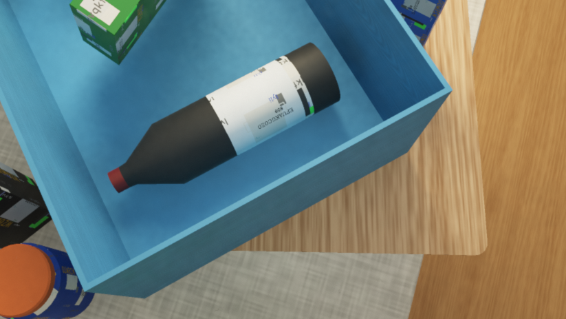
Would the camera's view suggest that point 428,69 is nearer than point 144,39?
Yes

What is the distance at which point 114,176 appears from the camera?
696mm

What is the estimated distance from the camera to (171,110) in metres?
0.782

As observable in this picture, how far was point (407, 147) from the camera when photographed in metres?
0.723

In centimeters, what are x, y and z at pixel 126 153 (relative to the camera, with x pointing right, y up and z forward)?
(-21.6, 0.8, 76.6)

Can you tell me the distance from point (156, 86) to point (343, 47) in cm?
27.1

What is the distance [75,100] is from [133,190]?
6.33 inches

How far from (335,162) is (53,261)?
326 mm

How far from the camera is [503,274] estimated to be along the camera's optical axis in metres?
1.356

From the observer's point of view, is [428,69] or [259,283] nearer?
[428,69]

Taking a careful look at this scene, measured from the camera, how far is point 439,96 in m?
0.552

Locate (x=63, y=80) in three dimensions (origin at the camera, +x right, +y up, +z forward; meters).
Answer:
(-0.316, 0.114, 0.797)

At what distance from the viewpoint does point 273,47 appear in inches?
31.76

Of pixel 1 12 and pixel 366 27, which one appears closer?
pixel 366 27

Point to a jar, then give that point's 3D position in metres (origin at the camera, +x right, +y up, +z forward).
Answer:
[32,284], at (-0.264, -0.131, 0.584)

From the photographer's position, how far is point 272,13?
0.822m

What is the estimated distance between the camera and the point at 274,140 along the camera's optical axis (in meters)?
0.768

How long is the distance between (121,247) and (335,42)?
0.406 meters

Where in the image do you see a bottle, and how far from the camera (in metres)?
[231,120], 0.687 metres
